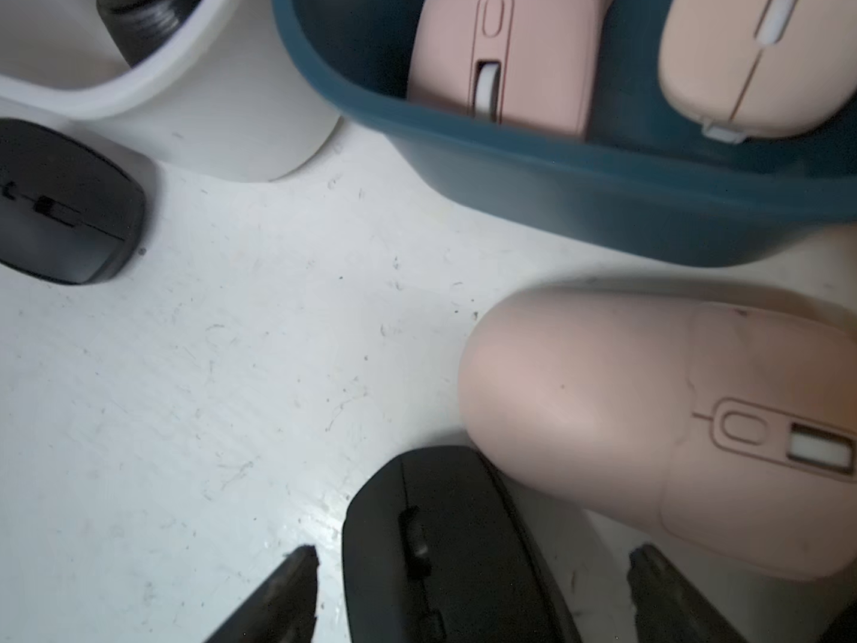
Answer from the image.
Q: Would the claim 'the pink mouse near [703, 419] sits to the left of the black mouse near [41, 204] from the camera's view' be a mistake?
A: yes
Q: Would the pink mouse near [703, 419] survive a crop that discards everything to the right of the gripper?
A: no
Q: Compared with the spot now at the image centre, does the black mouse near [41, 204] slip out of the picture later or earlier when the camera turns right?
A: earlier
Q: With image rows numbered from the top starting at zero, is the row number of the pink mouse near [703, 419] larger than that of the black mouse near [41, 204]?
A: yes
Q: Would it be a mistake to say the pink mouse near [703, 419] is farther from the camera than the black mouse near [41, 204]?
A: yes
